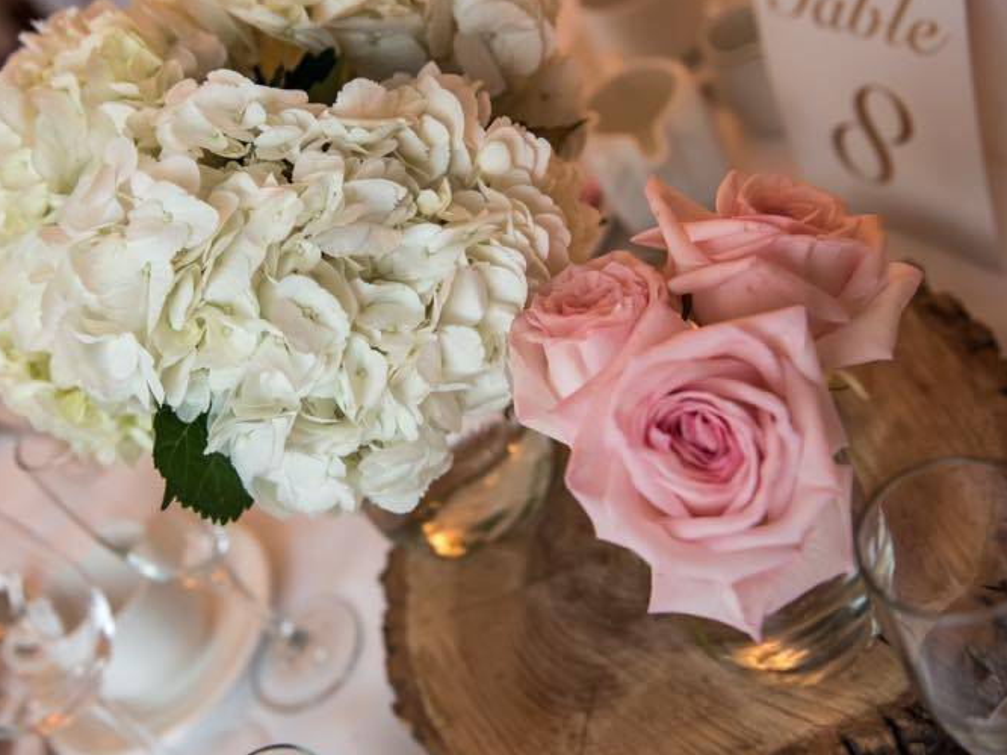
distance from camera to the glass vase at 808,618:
24.0 inches.
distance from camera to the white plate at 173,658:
31.1 inches.
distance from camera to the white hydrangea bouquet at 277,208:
21.9 inches.
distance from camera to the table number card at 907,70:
28.0 inches.
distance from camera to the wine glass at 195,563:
29.9 inches.
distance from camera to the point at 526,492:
29.2 inches.
